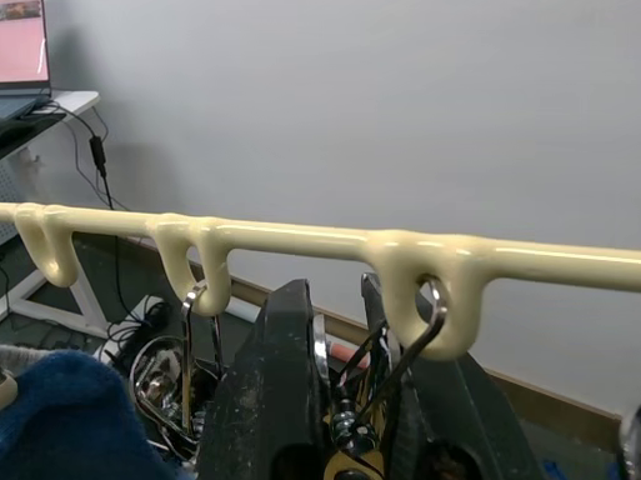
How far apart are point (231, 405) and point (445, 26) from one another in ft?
2.517

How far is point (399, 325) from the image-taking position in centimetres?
7.1

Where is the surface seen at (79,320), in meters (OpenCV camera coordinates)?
(-0.611, 0.204, 1.207)

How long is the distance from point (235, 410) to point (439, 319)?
3.0 centimetres

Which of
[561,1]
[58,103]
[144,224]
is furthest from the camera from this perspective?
[58,103]

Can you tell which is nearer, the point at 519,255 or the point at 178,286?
the point at 519,255

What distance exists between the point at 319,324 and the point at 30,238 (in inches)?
2.64

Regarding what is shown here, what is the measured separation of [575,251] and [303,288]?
0.151 ft

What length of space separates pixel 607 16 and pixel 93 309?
1.135 m

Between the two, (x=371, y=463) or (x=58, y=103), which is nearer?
(x=371, y=463)

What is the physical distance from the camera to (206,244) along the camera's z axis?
0.082m

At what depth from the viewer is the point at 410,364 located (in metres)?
0.070

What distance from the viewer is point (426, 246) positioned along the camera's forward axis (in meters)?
0.068

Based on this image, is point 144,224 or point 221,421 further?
point 144,224

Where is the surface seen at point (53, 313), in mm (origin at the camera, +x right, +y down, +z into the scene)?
(-703, 192, 1247)

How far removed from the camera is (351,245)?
7.2 cm

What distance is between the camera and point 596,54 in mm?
663

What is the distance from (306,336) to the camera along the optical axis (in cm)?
7.6

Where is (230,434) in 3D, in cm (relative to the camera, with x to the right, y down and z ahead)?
(-1.1, 2.4, 6.1)

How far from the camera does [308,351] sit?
73 mm

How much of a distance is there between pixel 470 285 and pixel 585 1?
0.723m

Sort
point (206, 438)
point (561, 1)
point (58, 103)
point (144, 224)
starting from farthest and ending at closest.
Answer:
point (58, 103)
point (561, 1)
point (144, 224)
point (206, 438)

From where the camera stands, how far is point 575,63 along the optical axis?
2.229ft
